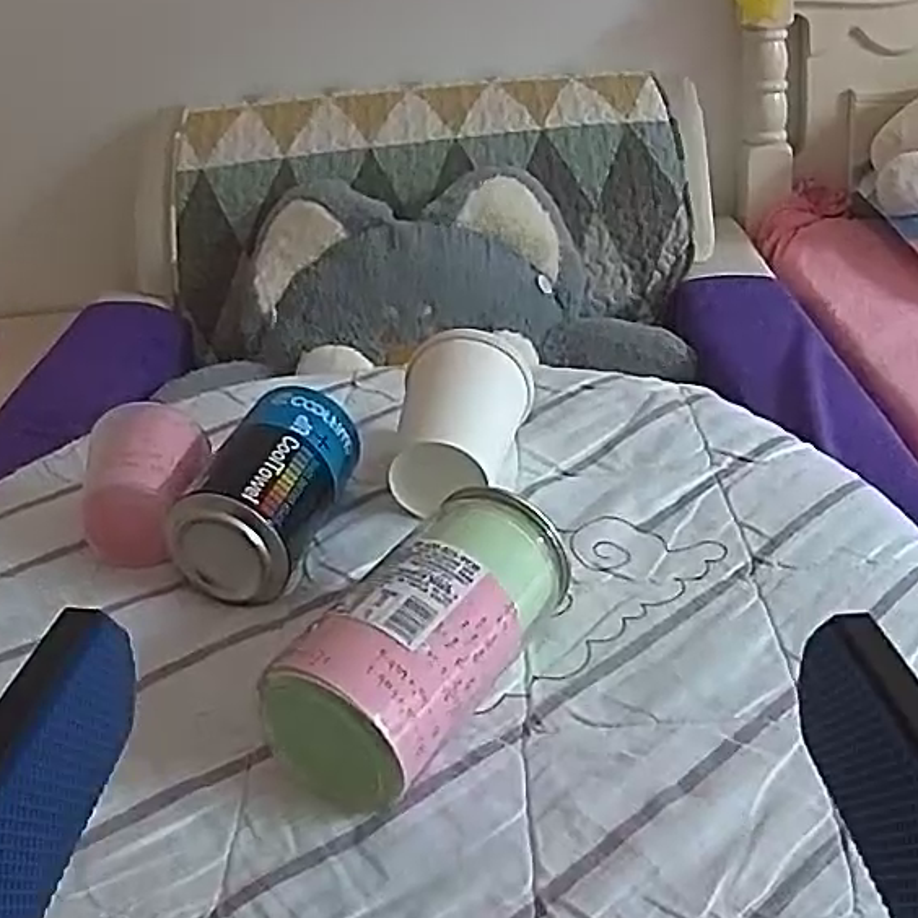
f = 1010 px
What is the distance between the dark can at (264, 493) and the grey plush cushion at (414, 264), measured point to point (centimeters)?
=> 70.0 centimeters
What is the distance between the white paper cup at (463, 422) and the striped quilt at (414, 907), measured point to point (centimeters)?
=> 26.0 centimeters
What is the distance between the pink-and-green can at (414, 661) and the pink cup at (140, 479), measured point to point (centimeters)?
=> 20.4 centimeters
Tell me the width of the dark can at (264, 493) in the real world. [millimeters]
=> Roughly 59 millimeters.
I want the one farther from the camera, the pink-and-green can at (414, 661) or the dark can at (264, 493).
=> I think the dark can.
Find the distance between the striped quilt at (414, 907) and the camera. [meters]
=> Maybe 0.296 meters.
